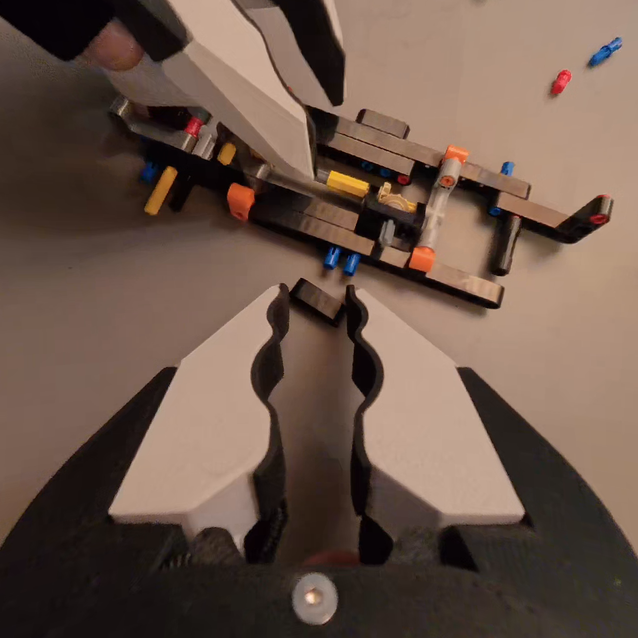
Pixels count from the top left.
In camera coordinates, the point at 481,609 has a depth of 4.8 centimeters.
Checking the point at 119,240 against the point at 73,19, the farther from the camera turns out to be the point at 119,240.
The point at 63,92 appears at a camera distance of 17.3 centimeters.
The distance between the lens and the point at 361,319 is 11.8 centimeters.
